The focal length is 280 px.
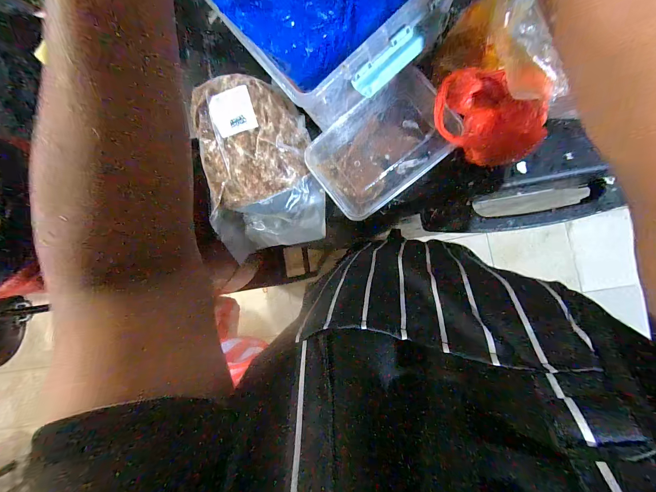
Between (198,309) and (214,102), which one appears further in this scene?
(214,102)

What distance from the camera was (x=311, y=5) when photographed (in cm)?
29.1

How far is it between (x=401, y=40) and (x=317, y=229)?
238 mm

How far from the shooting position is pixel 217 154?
36.5 cm

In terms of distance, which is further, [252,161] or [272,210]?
[272,210]

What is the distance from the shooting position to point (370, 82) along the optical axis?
0.275m

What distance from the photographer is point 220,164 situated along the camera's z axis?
371 mm

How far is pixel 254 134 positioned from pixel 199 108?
0.074 metres

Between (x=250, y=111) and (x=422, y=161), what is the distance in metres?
0.218

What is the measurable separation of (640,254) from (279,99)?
376mm

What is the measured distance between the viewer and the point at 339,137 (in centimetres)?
36.1

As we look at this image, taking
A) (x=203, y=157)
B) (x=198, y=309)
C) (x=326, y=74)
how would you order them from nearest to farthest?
1. (x=198, y=309)
2. (x=326, y=74)
3. (x=203, y=157)

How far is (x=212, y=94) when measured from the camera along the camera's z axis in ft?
1.124

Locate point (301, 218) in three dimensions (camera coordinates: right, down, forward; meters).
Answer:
(-0.038, -0.040, 0.402)

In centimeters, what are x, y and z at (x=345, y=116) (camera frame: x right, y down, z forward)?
(2.2, -16.3, 35.0)

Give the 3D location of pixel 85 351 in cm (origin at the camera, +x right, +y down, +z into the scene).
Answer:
(-14.1, 6.1, 16.2)

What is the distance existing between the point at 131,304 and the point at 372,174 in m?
0.300

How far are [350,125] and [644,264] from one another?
0.999 feet

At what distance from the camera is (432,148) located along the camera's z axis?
32.5 centimetres

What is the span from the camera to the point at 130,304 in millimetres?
191

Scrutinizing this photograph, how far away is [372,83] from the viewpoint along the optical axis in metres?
0.277

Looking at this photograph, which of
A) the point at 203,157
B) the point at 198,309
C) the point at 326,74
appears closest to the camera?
the point at 198,309
